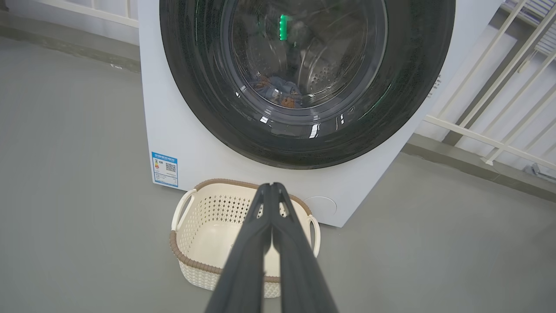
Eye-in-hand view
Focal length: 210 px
Question: Give me the depth of point (60, 145). (in centimetres)
Answer: 60.0

Question: For point (323, 60) and point (455, 120), whose distance to the camera is larger?
Answer: point (455, 120)

Question: Measure how much further back point (69, 106) is relative to point (271, 124). (in centimetres)
Answer: 27.2

Question: Please tell me the depth of point (494, 42) as seen from the camera. (in centimetres)
Answer: 106.5

Question: Where along the depth axis is point (190, 23), counting from the camera, in centimetres?
Answer: 34.8

